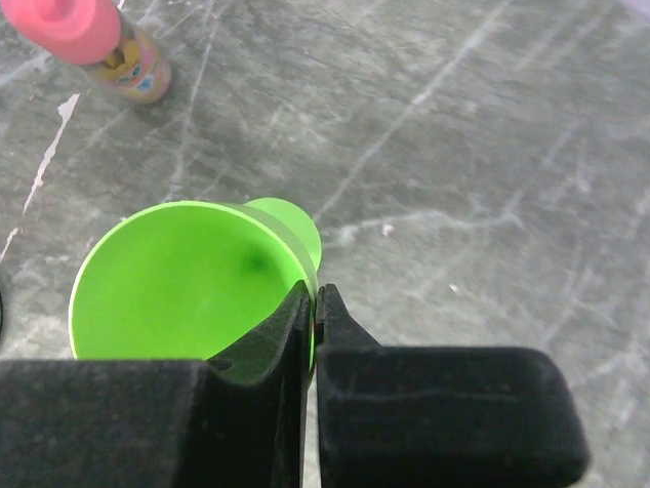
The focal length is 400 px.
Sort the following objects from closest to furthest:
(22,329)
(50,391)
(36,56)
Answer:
(50,391) < (36,56) < (22,329)

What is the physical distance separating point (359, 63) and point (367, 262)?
15.9cm

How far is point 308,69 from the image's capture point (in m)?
0.312

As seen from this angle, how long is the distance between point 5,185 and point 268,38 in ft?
0.752

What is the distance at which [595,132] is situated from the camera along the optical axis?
1.089 ft

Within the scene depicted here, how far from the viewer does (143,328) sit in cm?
16.4

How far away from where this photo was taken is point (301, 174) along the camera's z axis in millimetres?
321

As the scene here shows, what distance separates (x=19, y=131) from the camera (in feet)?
0.997

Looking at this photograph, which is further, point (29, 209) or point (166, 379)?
point (29, 209)

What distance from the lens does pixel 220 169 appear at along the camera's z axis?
1.038 feet

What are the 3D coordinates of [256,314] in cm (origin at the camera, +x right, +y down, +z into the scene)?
(-3.5, 3.6, 20.9)

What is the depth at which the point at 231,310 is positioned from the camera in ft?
0.671

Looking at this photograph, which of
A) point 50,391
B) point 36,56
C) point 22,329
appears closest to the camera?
point 50,391

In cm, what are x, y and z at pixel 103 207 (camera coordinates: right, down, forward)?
(-17.2, -2.8, 31.4)

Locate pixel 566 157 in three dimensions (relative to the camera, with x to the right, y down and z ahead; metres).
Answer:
(0.203, -0.073, 0.333)

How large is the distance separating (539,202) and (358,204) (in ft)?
0.509

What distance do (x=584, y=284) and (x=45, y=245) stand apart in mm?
448

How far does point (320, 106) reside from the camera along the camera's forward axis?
316 millimetres

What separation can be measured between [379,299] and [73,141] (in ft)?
0.884

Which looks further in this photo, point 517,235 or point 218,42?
point 517,235

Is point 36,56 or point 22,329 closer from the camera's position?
point 36,56

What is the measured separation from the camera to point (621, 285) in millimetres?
349

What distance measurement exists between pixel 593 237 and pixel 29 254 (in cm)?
46.3
